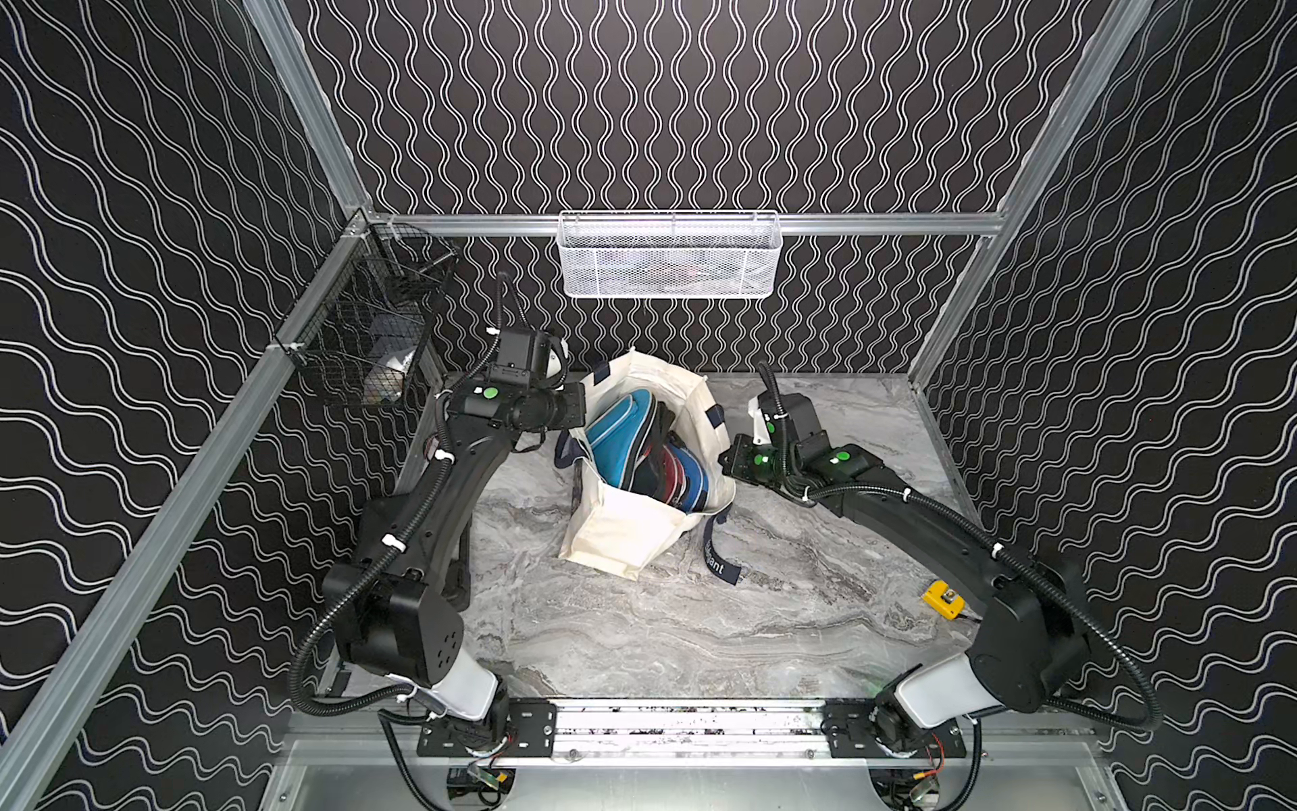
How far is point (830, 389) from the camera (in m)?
1.206
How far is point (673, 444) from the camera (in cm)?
100.3
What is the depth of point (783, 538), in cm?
96.3
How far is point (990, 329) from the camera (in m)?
1.013
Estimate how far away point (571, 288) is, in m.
0.920
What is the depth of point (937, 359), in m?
1.191
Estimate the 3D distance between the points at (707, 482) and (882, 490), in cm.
37.3
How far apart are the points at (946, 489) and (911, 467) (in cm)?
7.7
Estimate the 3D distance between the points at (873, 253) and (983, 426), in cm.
41.7
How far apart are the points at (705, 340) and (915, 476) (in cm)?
54.3
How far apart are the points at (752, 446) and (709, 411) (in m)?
0.143
